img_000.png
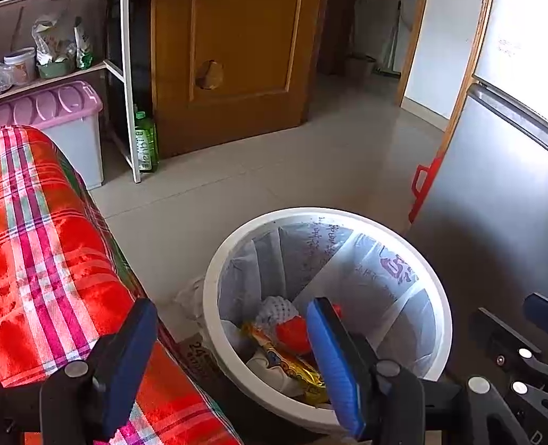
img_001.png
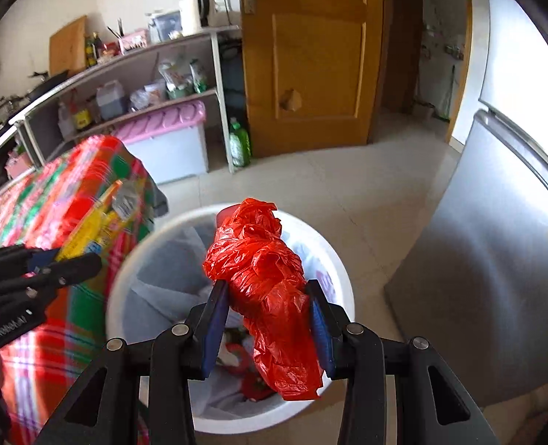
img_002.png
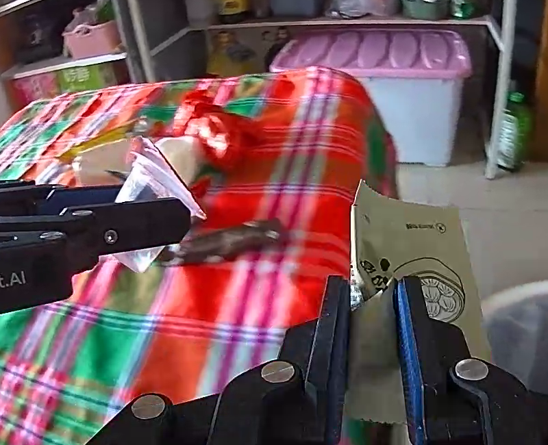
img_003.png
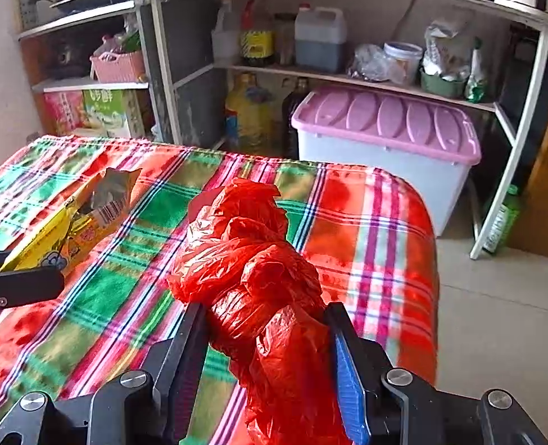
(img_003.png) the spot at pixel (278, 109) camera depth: 49.7 inches
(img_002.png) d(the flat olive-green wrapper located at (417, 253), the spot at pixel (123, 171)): 13.3 inches
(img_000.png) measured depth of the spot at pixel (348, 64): 109.6 inches
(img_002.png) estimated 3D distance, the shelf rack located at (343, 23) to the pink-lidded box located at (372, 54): 7.4 inches
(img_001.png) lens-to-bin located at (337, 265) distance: 8.3 inches
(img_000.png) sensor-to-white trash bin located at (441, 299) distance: 11.8 inches
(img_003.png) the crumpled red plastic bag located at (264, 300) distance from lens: 4.4 inches
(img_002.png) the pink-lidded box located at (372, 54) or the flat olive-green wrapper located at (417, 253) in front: The flat olive-green wrapper
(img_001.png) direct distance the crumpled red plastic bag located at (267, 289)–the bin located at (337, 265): 5.0 inches
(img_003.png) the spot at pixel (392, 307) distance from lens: 9.3 inches
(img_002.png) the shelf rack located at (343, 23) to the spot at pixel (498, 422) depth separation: 44.1 inches
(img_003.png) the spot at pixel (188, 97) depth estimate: 43.9 inches
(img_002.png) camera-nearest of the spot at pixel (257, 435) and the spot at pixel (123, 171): The spot at pixel (257, 435)
